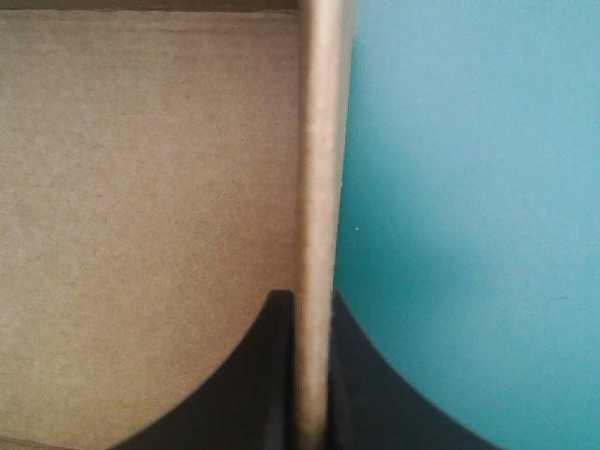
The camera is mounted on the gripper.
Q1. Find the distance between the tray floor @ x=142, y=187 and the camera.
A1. 6.7 in

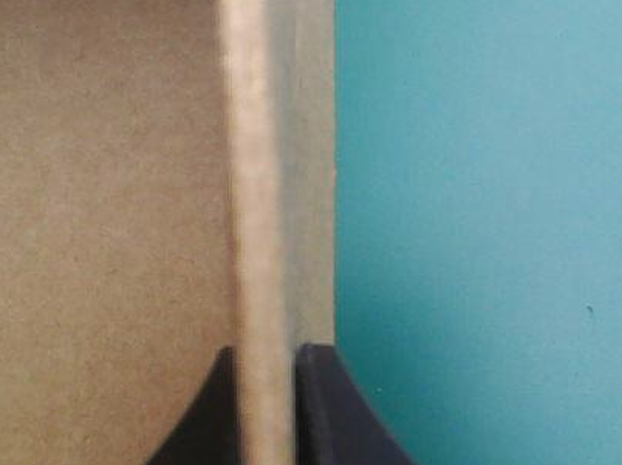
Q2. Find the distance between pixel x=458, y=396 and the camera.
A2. 13.6 in

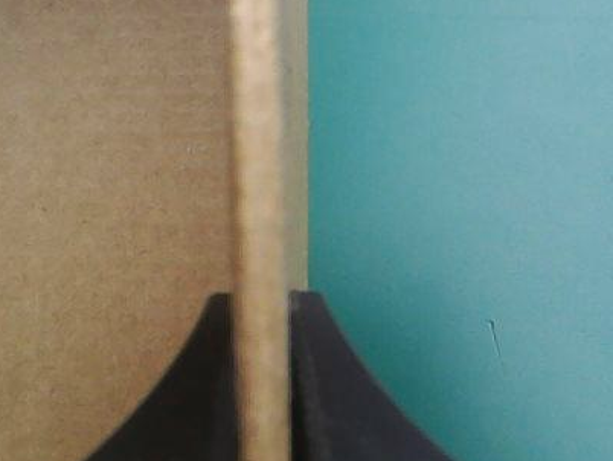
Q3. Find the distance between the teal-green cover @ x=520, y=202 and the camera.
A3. 14.8 in

